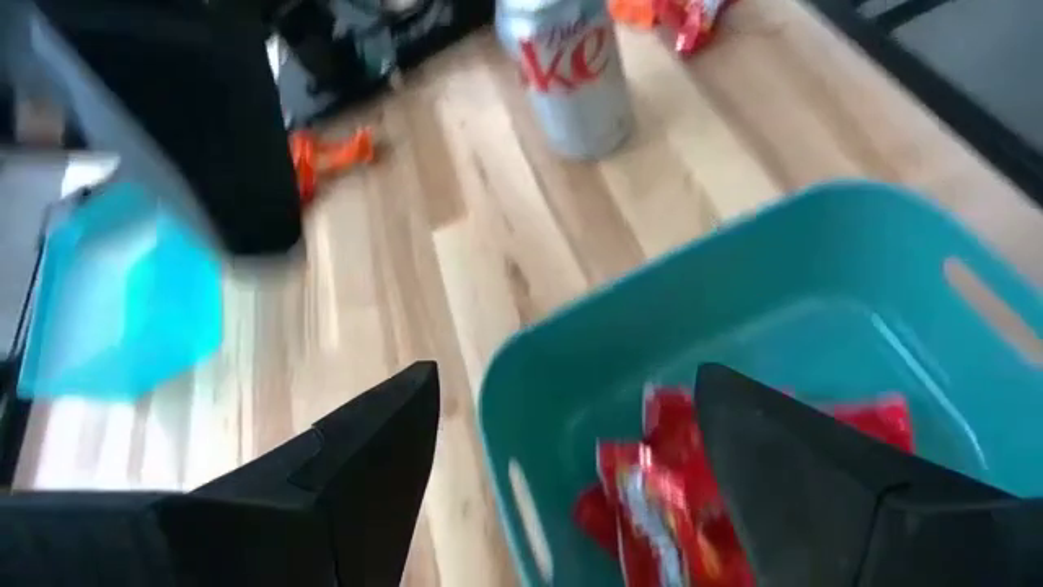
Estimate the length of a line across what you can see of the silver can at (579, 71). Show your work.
Real span: about 6.0 cm
Opposite edges: (524, 84), (619, 62)
Span in the image = sqrt((619 - 524)^2 + (84 - 62)^2) = 98 px
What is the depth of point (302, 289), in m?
0.425
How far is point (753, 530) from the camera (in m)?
0.085
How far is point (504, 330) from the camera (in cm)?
34.3
